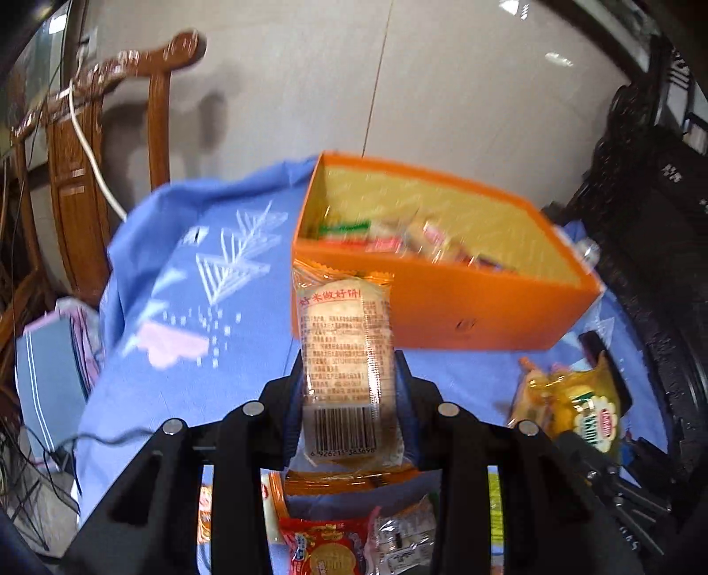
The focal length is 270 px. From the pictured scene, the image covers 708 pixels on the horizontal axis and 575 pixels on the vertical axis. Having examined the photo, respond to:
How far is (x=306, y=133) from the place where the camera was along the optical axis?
426 mm

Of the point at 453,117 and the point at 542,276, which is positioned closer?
the point at 542,276

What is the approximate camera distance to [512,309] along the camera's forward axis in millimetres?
224

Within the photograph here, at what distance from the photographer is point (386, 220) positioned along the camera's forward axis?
0.401 m

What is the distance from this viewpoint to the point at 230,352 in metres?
0.240

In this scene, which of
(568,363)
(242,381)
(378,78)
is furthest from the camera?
(378,78)

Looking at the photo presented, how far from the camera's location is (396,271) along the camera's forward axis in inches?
7.54

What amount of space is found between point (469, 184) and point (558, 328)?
237 millimetres

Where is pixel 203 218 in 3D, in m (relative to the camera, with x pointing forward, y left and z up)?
(0.386, 0.238, 0.119)

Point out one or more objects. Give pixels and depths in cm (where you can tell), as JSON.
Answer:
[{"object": "carved wooden chair", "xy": [89, 133]}, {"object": "orange-edged rice cracker packet", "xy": [343, 350], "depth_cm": 10.5}]

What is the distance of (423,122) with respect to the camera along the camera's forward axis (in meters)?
0.404

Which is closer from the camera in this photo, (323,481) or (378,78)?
(323,481)

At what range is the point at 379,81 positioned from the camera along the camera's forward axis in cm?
35.4

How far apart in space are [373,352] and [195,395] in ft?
0.617

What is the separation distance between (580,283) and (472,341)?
0.169 metres

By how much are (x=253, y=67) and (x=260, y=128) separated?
0.123 m

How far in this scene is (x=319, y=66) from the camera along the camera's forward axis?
1.097 feet

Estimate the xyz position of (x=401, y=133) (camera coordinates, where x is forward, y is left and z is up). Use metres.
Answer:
(0.423, -0.092, 0.281)
